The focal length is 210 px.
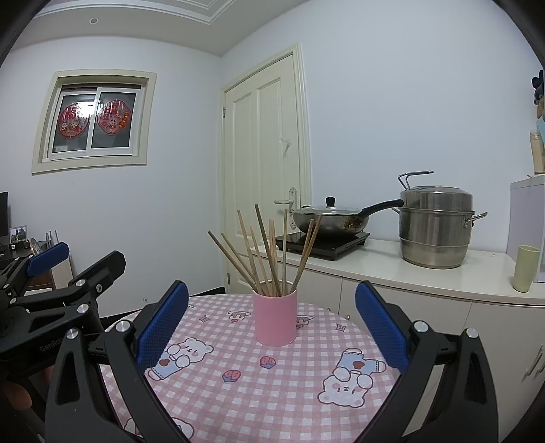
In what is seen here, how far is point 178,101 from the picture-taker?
59.51 inches

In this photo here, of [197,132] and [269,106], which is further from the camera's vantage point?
[197,132]

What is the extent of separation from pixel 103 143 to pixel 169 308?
1810 mm

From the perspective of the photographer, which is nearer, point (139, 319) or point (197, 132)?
point (139, 319)

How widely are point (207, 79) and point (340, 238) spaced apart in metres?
1.95

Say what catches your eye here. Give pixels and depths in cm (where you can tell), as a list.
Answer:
- lidded wok [330,217]: 70.7 cm
- pale green cup [526,268]
- white counter [409,273]: 48.1 cm
- steel steamer pot [435,224]: 46.8 cm

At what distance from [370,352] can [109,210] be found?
5.571 ft

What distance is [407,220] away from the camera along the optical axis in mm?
568

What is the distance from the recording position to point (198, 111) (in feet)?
5.44

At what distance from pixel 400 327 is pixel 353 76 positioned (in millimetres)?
1242

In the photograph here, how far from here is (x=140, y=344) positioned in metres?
0.06

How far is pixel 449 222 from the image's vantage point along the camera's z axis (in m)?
0.44

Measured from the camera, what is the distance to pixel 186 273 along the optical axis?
1.71 meters

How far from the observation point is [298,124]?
1.19 meters

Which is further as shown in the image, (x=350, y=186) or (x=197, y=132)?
(x=197, y=132)

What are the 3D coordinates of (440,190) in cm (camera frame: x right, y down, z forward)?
(49.4, -9.5, 46.2)

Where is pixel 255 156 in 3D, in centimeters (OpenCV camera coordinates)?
(-11.5, -49.0, 149.9)

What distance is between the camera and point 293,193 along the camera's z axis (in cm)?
127.7
